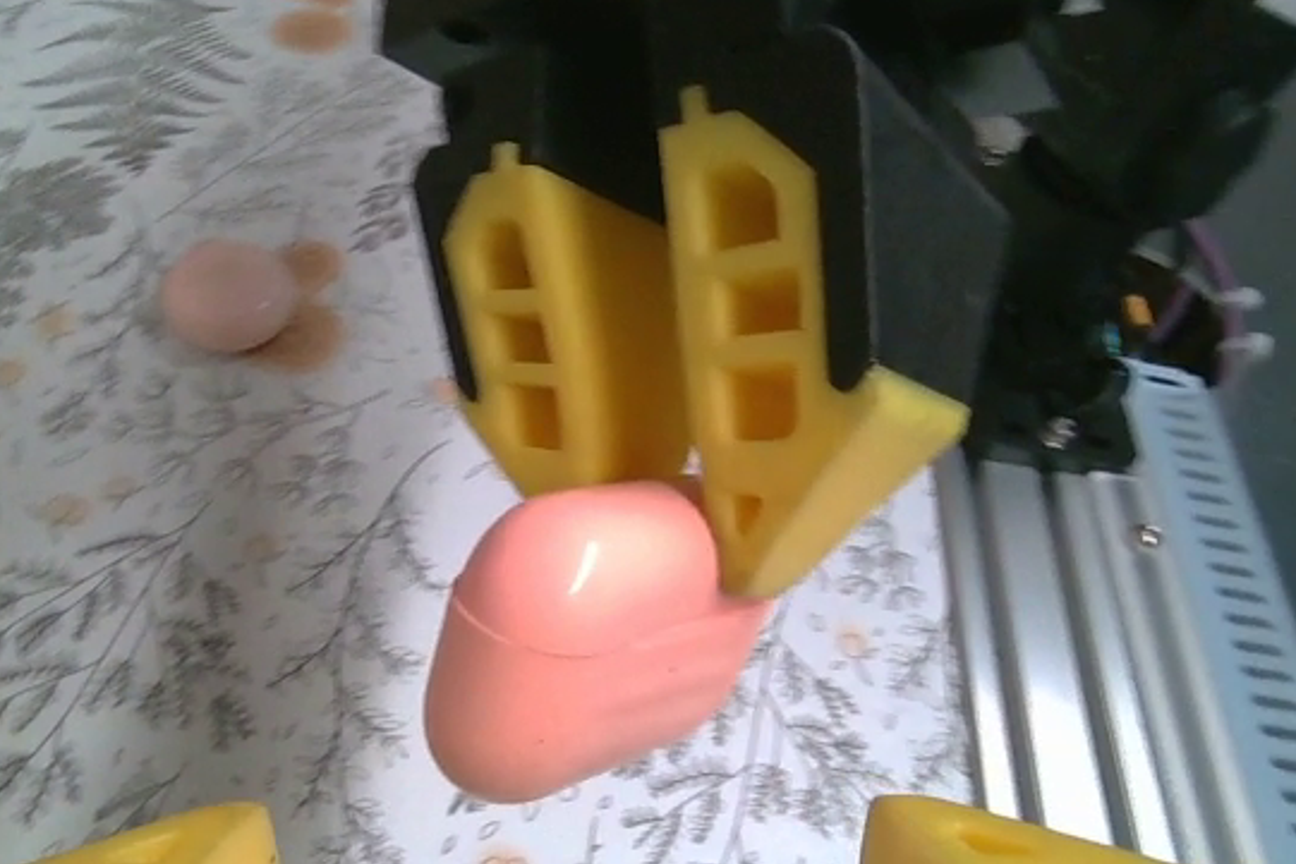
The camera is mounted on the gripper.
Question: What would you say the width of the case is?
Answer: Roughly 4.1 cm.

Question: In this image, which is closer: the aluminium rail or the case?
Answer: The case.

